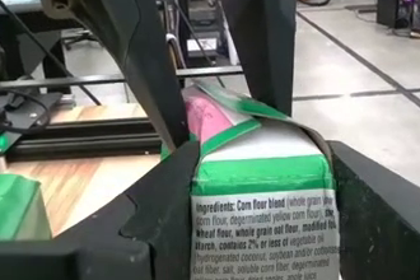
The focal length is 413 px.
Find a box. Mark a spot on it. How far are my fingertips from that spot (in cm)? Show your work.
Where the fingertips would meet: at (262, 158), depth ≈ 10.9 cm
Box: at (262, 228), depth ≈ 8.7 cm
Forward = object depth - fingertip depth = 8.7 - 10.9 = -2.2 cm
Right of the fingertips ≈ -0.2 cm
Down from the fingertips ≈ 1.1 cm
Total distance = √(forward² + right² + down²) = √((-2.2)² + (-0.2)² + 1.1²) = 2.5 cm
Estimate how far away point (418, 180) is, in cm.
181.3
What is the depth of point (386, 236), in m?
0.074
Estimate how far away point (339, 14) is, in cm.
520.5
